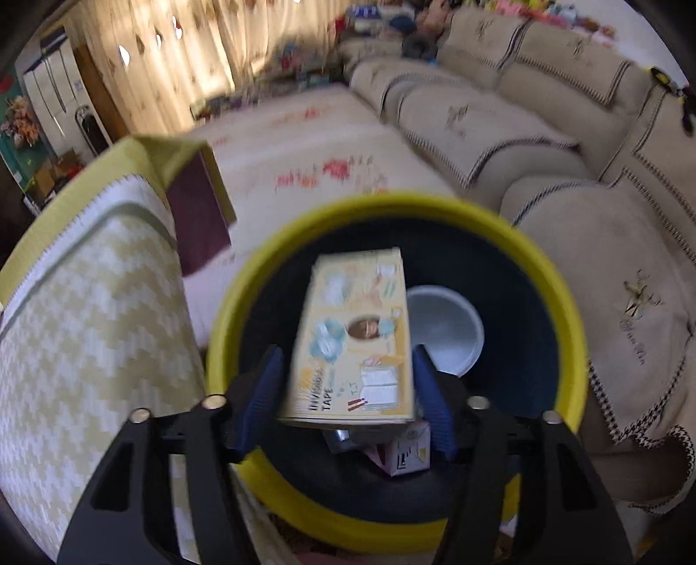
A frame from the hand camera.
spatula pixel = Not in frame
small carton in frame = Yes
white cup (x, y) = x=448, y=330
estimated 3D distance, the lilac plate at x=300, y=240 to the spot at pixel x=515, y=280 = Not in view
